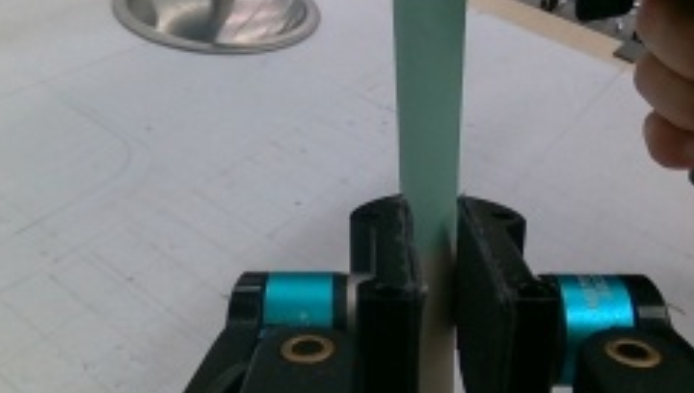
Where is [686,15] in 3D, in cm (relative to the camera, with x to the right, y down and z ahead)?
(9.7, -5.1, 17.6)

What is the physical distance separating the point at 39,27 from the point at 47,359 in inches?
10.73

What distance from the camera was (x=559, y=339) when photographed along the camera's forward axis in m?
0.070

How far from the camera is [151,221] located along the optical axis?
29.3 cm

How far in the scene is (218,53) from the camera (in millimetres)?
423

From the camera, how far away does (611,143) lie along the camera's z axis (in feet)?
1.308

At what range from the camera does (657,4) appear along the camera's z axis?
182mm

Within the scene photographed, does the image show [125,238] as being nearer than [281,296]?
No

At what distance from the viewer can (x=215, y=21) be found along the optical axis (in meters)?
0.441

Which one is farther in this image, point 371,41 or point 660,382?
point 371,41

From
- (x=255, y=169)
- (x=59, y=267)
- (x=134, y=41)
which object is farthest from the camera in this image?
(x=134, y=41)

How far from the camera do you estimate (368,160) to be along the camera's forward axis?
0.351 m

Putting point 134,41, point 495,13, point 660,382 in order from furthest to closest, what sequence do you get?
point 495,13 → point 134,41 → point 660,382

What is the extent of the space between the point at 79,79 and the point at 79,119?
4.4cm

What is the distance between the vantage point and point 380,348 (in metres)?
0.075

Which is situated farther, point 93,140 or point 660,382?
point 93,140

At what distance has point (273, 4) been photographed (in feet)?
1.564

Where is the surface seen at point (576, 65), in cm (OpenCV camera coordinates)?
(17.8, -10.1, 48.1)

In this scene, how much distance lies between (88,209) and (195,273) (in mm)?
65

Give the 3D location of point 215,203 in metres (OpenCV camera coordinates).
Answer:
(-0.063, 0.004, 0.307)

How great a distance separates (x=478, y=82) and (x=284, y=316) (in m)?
0.386

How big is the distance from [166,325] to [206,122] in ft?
0.476

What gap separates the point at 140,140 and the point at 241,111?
0.203 ft
